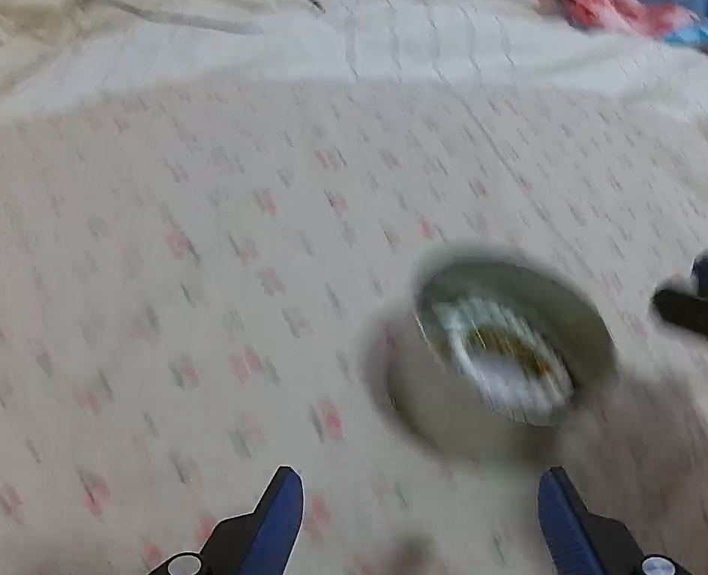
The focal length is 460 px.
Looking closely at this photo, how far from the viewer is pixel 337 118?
370mm

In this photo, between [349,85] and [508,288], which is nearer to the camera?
[508,288]

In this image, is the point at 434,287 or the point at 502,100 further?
the point at 502,100

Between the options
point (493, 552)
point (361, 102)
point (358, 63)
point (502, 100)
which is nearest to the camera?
point (493, 552)

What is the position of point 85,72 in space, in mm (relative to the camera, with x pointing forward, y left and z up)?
(429, 316, 259)

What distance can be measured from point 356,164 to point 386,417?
20.1 cm

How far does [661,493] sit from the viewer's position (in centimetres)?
17.9

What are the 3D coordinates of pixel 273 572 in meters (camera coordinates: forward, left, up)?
(0.088, 0.020, -0.062)

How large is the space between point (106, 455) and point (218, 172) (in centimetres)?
19.6

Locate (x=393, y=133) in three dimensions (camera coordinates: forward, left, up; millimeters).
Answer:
(367, -29, 128)

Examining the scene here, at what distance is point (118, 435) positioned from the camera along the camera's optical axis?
173 millimetres

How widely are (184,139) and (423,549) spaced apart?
1.045ft

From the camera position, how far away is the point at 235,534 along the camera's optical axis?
0.285 ft

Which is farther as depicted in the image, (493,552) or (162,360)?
(162,360)

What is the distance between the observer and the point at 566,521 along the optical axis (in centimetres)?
8.6

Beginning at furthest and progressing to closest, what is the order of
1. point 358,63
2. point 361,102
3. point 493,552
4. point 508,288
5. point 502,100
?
point 358,63
point 502,100
point 361,102
point 508,288
point 493,552

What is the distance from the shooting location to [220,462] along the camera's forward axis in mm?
171

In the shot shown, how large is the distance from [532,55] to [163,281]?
1.928ft

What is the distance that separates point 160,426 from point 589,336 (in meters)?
0.202

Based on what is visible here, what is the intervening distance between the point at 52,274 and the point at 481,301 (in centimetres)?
23.8

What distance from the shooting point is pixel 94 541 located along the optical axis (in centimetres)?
14.2

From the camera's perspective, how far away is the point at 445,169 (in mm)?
347

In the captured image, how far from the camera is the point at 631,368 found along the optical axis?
0.752 ft
